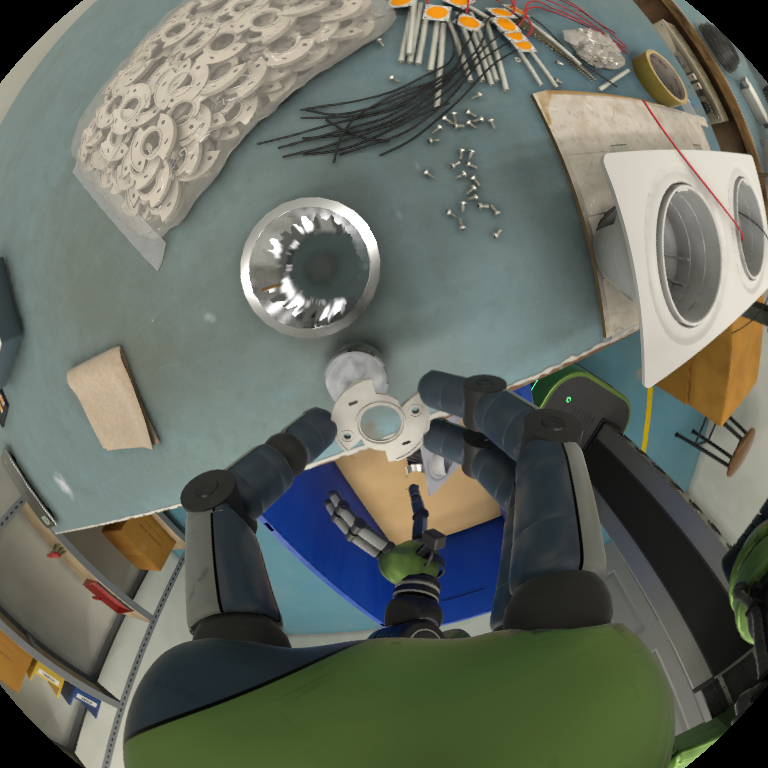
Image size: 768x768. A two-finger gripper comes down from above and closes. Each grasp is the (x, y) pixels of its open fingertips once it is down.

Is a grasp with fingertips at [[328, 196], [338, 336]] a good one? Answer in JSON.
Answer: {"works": true}

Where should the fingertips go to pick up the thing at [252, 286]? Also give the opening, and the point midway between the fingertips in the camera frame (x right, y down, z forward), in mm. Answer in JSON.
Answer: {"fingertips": [[317, 194], [321, 340]], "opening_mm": 90, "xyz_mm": [-39, -69, 162]}

